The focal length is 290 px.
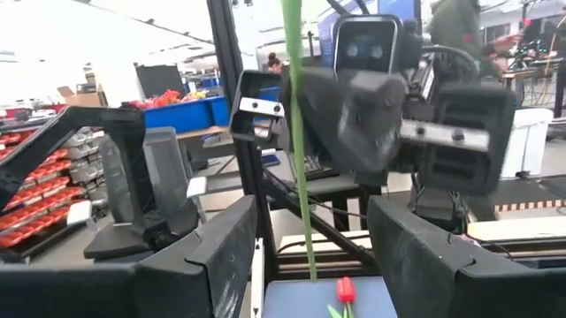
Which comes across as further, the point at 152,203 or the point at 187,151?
the point at 187,151

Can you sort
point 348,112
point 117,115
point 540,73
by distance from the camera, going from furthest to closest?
point 540,73 > point 117,115 > point 348,112

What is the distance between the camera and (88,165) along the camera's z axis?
11.074 feet

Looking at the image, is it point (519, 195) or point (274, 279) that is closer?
point (274, 279)

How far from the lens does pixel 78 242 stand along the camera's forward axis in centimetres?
280.6

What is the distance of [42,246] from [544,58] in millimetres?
5925

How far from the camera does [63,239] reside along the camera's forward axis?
2.884 m

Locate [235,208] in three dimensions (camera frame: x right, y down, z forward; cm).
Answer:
(-1.6, 1.5, 9.1)

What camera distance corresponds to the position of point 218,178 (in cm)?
288.2

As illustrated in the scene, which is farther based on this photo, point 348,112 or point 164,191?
point 164,191

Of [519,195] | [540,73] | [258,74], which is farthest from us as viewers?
[540,73]

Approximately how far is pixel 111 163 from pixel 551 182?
11.605 feet

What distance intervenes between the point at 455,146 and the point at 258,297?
48.2 centimetres

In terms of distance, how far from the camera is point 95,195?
135.24 inches

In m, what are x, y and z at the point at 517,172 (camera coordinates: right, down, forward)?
(2.264, 0.116, 2.746)

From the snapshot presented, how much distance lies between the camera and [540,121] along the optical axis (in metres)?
2.572

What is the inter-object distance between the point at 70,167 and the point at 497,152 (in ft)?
12.978

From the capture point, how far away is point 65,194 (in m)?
3.069

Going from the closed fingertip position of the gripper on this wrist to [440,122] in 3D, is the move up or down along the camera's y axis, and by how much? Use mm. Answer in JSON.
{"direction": "up", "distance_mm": 42}

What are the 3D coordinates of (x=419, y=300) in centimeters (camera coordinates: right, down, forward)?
(3.4, 3.6, 7.2)

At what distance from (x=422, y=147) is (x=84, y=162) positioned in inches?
157.73

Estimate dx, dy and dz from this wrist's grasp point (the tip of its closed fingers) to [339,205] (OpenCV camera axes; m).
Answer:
(0.161, 0.127, 0.817)

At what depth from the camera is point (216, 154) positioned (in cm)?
296.3

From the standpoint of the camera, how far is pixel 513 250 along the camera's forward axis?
0.575m

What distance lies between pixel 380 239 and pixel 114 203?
194.5 centimetres

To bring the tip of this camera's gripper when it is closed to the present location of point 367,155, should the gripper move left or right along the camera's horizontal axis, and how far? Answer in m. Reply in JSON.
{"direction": "right", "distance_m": 0.034}

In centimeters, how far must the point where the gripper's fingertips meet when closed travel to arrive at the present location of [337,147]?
5.4
